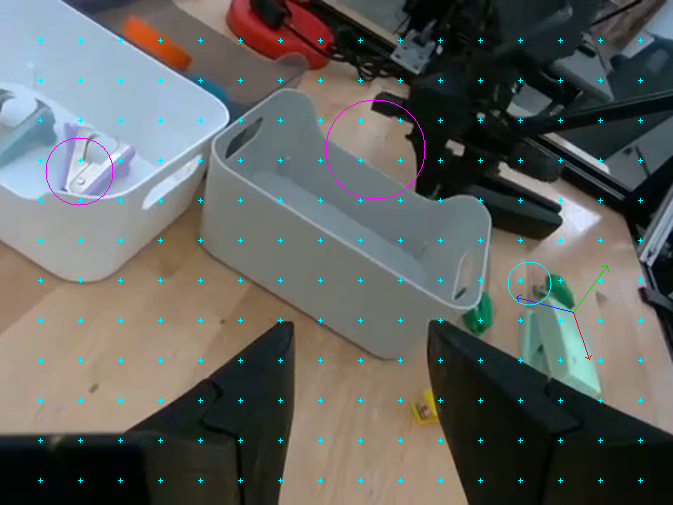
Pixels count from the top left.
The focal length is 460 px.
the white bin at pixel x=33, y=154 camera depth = 31.2 centimeters
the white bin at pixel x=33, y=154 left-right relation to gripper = left
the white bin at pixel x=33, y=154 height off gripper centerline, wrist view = 1.5 centimeters up
